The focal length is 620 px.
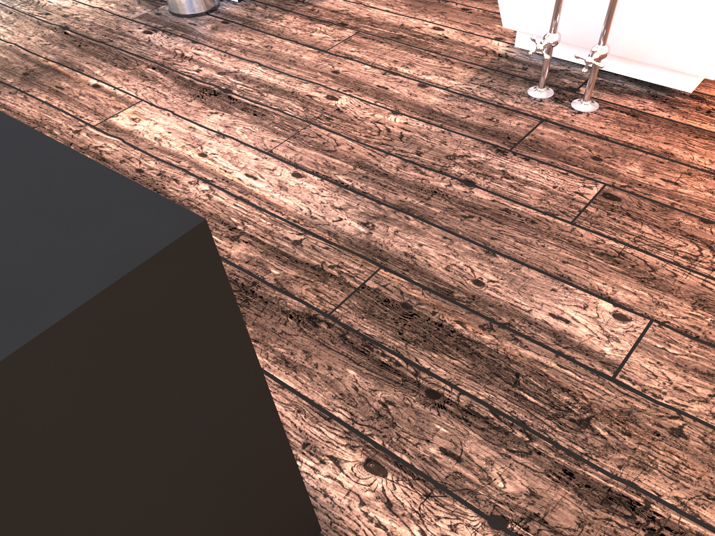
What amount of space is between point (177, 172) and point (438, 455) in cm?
119

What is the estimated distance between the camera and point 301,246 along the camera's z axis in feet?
5.33

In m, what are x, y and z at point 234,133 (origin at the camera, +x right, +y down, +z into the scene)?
(-0.40, -0.52, 2.02)

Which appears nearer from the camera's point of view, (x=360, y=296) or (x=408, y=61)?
(x=360, y=296)

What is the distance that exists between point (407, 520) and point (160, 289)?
830mm

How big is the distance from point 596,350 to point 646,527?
15.1 inches

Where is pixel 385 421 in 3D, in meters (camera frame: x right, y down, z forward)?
(0.06, 0.26, 1.26)

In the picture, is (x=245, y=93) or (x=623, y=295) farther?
(x=245, y=93)

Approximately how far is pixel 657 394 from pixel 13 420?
3.96 feet

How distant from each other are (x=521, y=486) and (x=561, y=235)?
2.31 feet

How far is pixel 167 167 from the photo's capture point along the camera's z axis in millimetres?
1904

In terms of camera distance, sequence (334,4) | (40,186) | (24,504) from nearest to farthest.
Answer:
1. (24,504)
2. (40,186)
3. (334,4)

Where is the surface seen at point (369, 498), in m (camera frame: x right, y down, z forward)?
(0.02, 0.39, 1.16)

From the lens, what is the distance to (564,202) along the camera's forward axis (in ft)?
5.54

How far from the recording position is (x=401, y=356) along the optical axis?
137 cm

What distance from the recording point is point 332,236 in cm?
164

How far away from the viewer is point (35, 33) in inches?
104

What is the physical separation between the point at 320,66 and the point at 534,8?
0.77m

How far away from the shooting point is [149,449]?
56cm

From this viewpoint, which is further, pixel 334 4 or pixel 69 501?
pixel 334 4

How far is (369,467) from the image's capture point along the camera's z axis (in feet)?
3.95

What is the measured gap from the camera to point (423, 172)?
1.82 m

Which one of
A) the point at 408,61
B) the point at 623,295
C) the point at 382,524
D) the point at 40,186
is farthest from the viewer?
the point at 408,61
